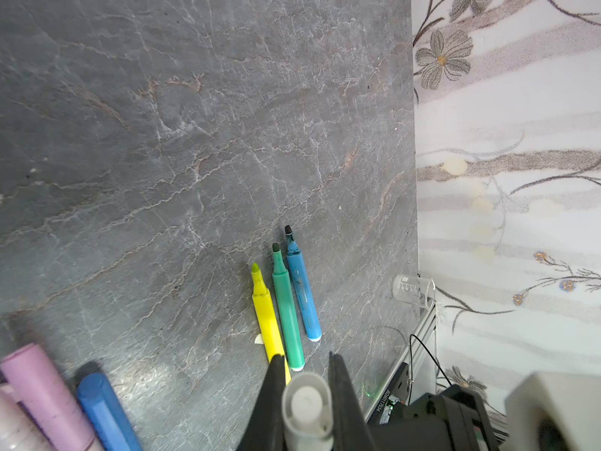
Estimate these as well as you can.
Going straight from the spot at (155, 313) to the white pen cap at (306, 406) covers 132 mm.
Comparing how far the spot at (294, 126) and the white pen cap at (306, 406) are from the camera, the nearer is the white pen cap at (306, 406).
The spot at (87, 311) is at a depth of 138 mm.
When the spot at (231, 371) and the spot at (366, 78) are compared by distance to the camera, the closer is the spot at (231, 371).
